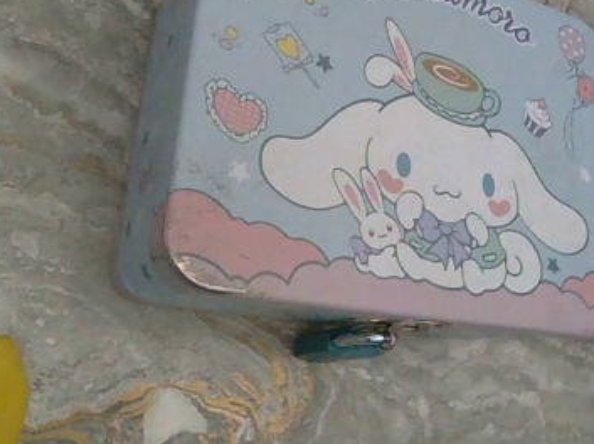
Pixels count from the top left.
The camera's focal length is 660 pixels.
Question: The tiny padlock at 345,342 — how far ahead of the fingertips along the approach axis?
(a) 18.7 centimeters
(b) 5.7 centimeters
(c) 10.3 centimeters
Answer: c

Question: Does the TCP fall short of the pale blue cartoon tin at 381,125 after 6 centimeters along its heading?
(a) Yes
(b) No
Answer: a

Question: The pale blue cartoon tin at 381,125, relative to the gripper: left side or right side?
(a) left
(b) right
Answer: b

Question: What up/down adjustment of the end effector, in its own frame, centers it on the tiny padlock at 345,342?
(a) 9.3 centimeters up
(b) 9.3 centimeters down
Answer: b

